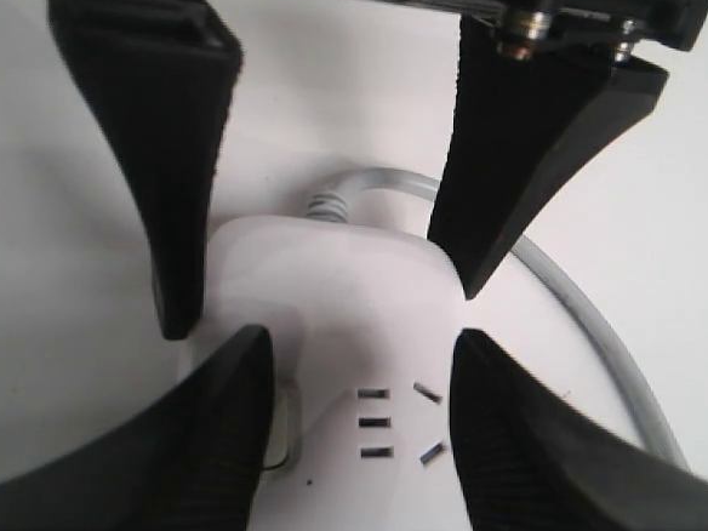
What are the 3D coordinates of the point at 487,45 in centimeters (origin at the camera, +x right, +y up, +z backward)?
(3.2, 5.3, -14.1)

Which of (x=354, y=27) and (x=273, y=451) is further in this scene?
(x=354, y=27)

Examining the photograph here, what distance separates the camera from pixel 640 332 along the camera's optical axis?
0.716 ft

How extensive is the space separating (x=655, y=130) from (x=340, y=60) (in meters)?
0.15

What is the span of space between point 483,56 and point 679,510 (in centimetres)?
11.2

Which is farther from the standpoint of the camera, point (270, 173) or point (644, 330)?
point (644, 330)

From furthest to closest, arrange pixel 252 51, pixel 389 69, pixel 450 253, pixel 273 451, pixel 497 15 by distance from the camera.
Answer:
pixel 389 69 > pixel 252 51 > pixel 450 253 > pixel 273 451 > pixel 497 15

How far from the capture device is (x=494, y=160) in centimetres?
14.6

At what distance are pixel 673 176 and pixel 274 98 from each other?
6.97 inches

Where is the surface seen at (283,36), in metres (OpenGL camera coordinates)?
(-0.025, 0.080, -0.207)

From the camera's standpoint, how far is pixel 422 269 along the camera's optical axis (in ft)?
0.52

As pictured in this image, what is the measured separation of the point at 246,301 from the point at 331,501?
0.05 meters

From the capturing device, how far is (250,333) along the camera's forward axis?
113 mm

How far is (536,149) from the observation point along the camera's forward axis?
135mm

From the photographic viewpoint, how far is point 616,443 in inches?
3.07

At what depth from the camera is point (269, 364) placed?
0.382 ft

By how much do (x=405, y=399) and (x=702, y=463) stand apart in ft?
0.42

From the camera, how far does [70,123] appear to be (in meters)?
0.17

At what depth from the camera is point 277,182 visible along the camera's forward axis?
18.6 centimetres

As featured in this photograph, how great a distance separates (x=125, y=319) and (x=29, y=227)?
3.4 centimetres

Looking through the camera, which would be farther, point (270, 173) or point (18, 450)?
point (270, 173)

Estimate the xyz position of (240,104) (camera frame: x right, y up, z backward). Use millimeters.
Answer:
(-37, 52, -191)

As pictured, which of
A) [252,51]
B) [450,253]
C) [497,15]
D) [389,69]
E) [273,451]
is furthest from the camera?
[389,69]
